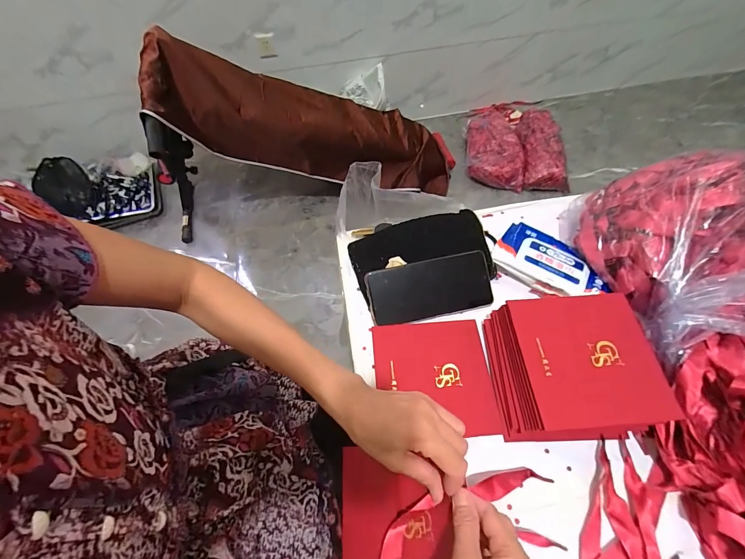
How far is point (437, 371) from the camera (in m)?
0.397
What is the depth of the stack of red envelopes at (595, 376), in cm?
37.5
